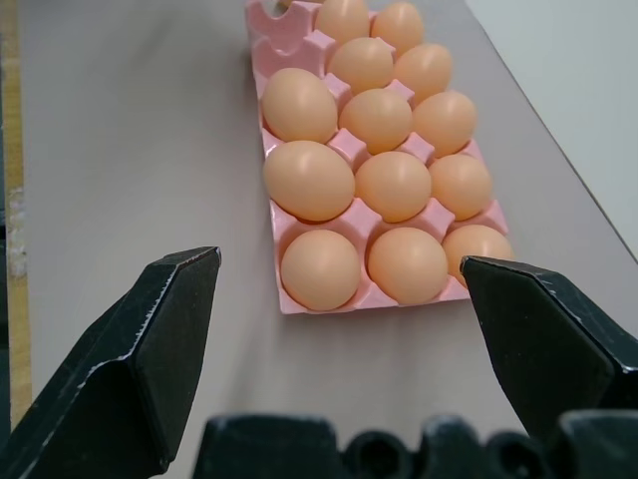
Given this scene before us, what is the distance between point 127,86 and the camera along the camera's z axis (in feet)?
0.823

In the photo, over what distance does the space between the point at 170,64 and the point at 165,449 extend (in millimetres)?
264

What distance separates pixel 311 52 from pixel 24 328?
0.226 metres

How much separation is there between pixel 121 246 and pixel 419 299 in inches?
6.07

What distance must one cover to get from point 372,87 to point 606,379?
0.224 meters

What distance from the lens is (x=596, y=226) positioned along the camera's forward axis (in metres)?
0.289

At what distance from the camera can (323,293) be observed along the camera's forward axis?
0.585 feet

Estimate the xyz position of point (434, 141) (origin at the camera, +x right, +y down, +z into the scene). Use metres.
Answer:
(0.074, -0.061, 0.246)

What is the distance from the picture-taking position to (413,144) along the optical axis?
0.235 metres

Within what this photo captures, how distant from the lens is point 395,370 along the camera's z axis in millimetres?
206

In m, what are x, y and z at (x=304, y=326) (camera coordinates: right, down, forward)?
(-0.005, 0.046, 0.207)

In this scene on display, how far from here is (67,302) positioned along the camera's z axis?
0.186 m

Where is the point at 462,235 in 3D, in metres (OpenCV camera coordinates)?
(0.080, -0.002, 0.213)

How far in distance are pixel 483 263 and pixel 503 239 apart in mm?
135

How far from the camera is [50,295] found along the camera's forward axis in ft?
0.609

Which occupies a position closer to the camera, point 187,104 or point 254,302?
point 254,302

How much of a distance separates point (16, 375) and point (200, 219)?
11.0cm

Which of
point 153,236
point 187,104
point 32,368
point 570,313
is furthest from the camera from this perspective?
point 187,104

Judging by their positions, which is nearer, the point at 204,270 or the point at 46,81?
the point at 204,270

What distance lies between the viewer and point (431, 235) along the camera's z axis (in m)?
0.217

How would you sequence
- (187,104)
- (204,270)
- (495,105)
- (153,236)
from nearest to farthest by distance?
1. (204,270)
2. (153,236)
3. (187,104)
4. (495,105)

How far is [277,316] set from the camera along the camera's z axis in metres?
0.206
